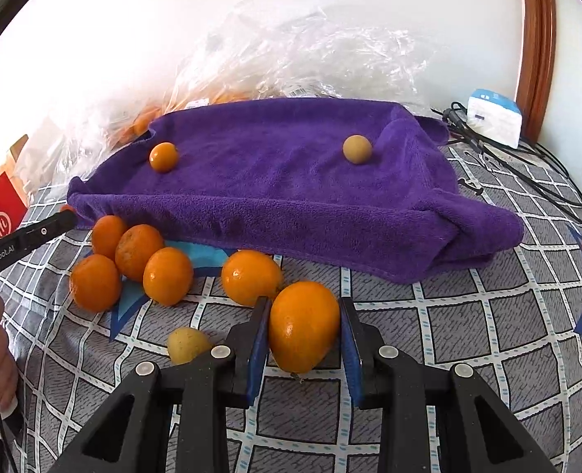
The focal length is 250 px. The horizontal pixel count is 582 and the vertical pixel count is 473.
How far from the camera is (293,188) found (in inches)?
7.88

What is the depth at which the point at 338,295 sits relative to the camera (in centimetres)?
13.8

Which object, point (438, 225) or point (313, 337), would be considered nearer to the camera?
point (313, 337)

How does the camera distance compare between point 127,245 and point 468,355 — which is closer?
point 468,355

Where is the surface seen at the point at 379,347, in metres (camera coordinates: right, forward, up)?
(0.030, 0.076, -0.038)

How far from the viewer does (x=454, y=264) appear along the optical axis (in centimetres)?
13.2

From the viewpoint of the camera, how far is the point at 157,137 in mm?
283

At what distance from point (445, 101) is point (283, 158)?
382mm

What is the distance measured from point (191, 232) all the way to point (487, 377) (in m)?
0.20

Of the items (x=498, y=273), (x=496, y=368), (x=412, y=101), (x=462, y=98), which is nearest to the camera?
(x=496, y=368)

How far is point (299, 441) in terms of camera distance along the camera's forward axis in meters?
0.09

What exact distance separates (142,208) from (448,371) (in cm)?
20.3

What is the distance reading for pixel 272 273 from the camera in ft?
0.42

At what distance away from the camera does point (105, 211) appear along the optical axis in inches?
7.19

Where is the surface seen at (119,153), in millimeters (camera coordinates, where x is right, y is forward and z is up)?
(-214, 251, 103)

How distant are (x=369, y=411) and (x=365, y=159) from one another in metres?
0.19

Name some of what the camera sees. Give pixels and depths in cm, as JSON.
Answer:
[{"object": "big round orange", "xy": [304, 326], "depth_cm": 9.3}]

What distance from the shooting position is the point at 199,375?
63 mm
